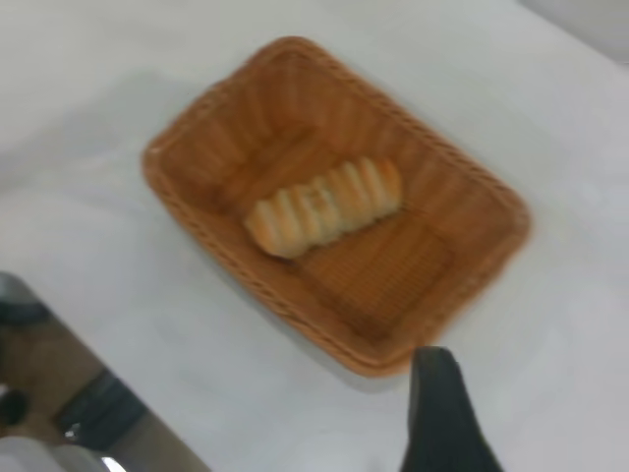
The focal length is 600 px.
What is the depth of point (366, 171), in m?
0.54
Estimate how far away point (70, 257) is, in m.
0.58
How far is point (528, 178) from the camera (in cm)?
59.7
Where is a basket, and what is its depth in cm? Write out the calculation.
Position in the image: (197, 217)
Edge pixels: (200, 97), (461, 306)
Size in pixels = sqrt((461 - 200)^2 + (306 - 97)^2) = 334 px
True size ≈ 28.3 cm
Depth = focal length * true size / size in pixels = 600 * 28.3 / 334 = 50.8 cm
